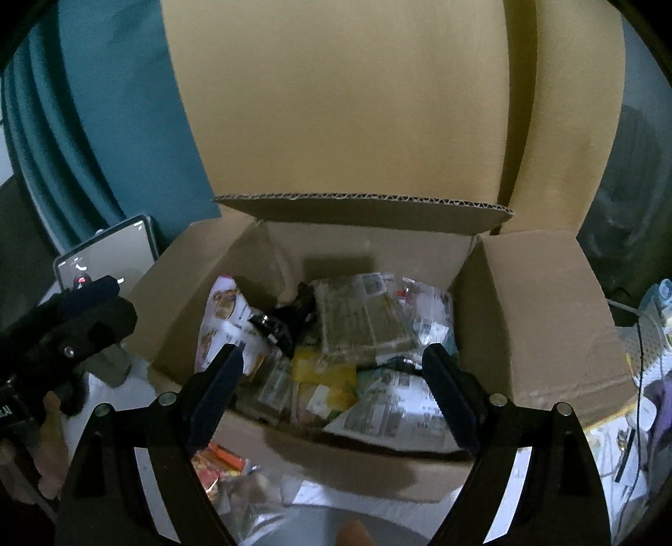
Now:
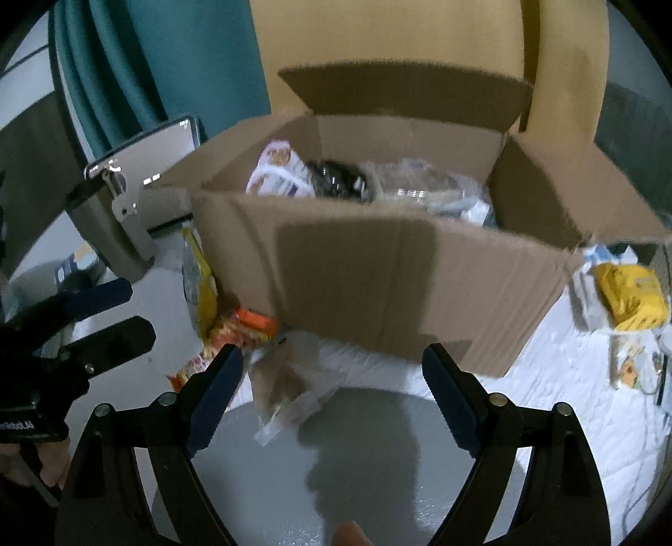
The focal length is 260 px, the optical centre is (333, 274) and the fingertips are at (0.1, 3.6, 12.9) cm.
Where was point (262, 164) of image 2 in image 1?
[209, 314]
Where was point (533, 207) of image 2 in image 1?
[491, 338]
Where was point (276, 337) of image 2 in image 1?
[245, 470]
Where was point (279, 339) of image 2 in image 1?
[247, 471]
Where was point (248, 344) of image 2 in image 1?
[222, 478]
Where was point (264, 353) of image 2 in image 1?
[236, 480]
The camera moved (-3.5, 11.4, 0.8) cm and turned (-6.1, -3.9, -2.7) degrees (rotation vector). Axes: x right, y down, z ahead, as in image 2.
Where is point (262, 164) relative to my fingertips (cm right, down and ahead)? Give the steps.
Same point in image 1: (209, 314)
Lens distortion: too large to triangulate
Depth by eye ≈ 22.8 cm
Right of the camera ≈ -6.8 cm
Down from the camera ≈ -10.6 cm
Offset = (right, down, depth) - fingertips = (-6.8, -10.6, 22.8) - (0.1, 3.6, 12.9) = (-6.9, -14.2, 9.9) cm
Between the fingers? no
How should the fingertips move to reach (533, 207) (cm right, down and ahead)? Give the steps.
Same point in image 1: (491, 338)
Lens distortion: too large to triangulate
Depth by eye ≈ 17.5 cm
Right of the camera ≈ 17.8 cm
Down from the camera ≈ -6.0 cm
Offset = (right, down, depth) - fingertips = (17.8, -6.0, 17.5) - (0.1, 3.6, 12.9) = (17.7, -9.6, 4.6) cm
Between the fingers? no
